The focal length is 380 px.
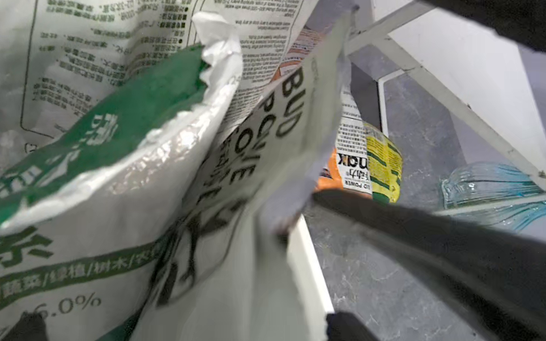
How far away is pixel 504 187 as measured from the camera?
2.102ft

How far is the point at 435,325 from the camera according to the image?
559 mm

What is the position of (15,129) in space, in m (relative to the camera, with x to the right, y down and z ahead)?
(-0.113, -0.016, 0.146)

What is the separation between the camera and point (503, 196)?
0.632 meters

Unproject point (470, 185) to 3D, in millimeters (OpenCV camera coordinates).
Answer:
(285, 14, 675)

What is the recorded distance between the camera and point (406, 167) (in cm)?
62.2

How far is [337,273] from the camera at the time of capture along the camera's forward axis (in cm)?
44.6

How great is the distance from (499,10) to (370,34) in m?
0.107

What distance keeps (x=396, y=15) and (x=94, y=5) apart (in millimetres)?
190

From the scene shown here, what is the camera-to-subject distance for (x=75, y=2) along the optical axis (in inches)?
4.14

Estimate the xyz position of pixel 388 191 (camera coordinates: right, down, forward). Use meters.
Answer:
(0.120, 0.018, 0.472)

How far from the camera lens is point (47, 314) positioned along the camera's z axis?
0.362ft

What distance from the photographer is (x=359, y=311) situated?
45.7 cm

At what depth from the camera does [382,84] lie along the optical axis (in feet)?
2.058

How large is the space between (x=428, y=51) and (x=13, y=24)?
0.883 ft

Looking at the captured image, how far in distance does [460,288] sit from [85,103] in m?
0.134
